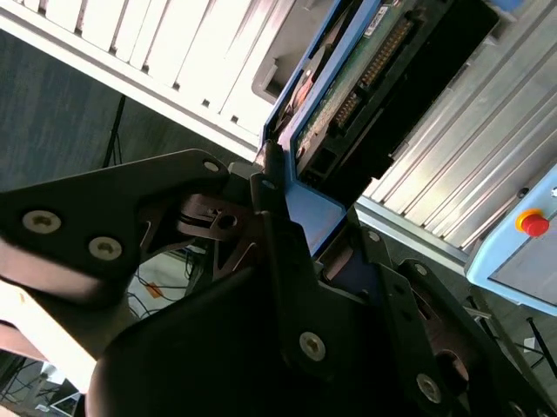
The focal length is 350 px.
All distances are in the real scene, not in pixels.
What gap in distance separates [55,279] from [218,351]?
0.110 ft

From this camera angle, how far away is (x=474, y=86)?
0.411m

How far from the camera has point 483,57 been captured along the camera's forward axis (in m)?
0.395

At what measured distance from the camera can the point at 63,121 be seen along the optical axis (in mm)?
1281

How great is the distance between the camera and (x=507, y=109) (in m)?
0.425

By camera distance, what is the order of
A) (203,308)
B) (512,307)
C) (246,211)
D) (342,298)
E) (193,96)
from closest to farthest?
(203,308) < (342,298) < (246,211) < (193,96) < (512,307)

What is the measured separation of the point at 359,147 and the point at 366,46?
0.035 meters

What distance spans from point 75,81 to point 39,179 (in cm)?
47.3

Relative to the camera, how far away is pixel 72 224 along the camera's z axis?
0.229 ft

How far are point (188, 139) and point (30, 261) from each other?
4.272ft

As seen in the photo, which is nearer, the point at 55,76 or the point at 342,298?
the point at 342,298

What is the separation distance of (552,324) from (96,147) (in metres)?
2.396

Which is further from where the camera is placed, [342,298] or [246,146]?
[246,146]

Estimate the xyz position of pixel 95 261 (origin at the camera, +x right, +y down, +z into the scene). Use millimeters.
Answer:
(-35, 11, 66)

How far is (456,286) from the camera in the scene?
167.8 centimetres

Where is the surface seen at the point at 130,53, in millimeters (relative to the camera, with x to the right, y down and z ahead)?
(-171, -178, 397)

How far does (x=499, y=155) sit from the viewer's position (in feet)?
1.495

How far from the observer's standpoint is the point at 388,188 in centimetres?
48.3

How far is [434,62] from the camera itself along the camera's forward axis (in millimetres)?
104

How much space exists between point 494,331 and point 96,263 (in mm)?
1961

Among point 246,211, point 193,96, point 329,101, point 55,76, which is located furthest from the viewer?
point 55,76

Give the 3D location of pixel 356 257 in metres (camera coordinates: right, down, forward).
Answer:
(0.027, 0.017, 0.117)

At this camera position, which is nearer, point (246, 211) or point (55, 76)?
point (246, 211)
